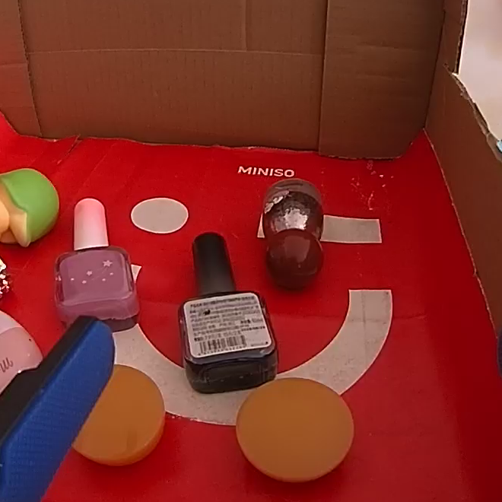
**Question:** From the viewpoint of someone facing the lens, which side is the black nail polish bottle at (228, 346) on when compared to the lilac nail polish bottle at (93, 277), right or left?
**Answer:** left

**Question:** Relative to the lilac nail polish bottle at (93, 277), is steering to the left a move away from or toward it?
**Answer:** toward

